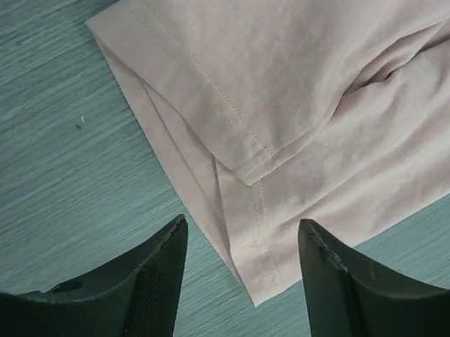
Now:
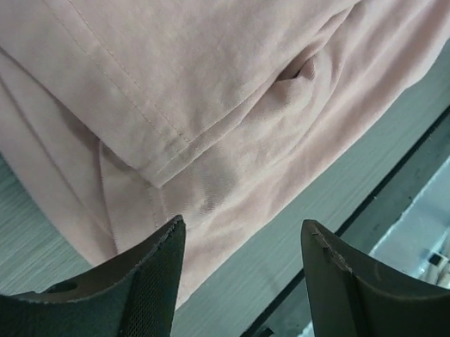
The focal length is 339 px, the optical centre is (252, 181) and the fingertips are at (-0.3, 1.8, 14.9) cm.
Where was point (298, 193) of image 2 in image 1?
[407, 216]
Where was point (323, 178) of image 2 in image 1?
[443, 207]
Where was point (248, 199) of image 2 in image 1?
[348, 210]
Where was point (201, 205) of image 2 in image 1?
[295, 201]
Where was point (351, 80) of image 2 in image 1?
out of view
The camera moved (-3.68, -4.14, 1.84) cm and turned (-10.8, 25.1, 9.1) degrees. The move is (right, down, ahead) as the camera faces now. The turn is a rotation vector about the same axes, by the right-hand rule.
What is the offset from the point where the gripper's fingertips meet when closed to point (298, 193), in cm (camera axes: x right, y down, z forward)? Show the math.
Same point in image 1: (407, 216)
Lens distortion: small
Corrected for the turn = (407, 216) rotated by (10.8, -25.1, -9.1) degrees = (248, 139)
Disparity in y = 139 − 193 = -54 px
Pixels from centre = 139 − 181 = -42 px
Depth = (focal length × move down − pixels from centre × move ahead) ÷ disparity = (339 × (-4.14) − (-42) × 1.84) ÷ (-54) = (-1403.46 − (-77.28)) ÷ (-54) = -1326.18 ÷ (-54) = 24.6 cm
Right of the camera = (x − centre x) × depth ÷ focal length = (298 − 252) × 24.6 ÷ 339 = 3.3 cm
Down from the camera = (y − centre y) × depth ÷ focal length = (193 − 181) × 24.6 ÷ 339 = 0.9 cm
From the fingertips = (right, down, depth) − fingertips = (3.3, 0.9, 24.6) − (-0.3, 1.8, 14.9) = (3.6, -0.9, 9.7) cm
Between the fingers? no
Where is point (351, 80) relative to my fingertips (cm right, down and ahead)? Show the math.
Same point in image 1: out of view, so can't triangulate
Depth by eye ≈ 22.9 cm
Right of the camera = (x − centre x) × depth ÷ focal length = (351 − 252) × 22.9 ÷ 339 = 6.7 cm
Down from the camera = (y − centre y) × depth ÷ focal length = (80 − 181) × 22.9 ÷ 339 = -6.8 cm
From the fingertips = (right, down, depth) − fingertips = (6.7, -6.8, 22.9) − (-0.3, 1.8, 14.9) = (7.0, -8.6, 8.0) cm
Between the fingers? no
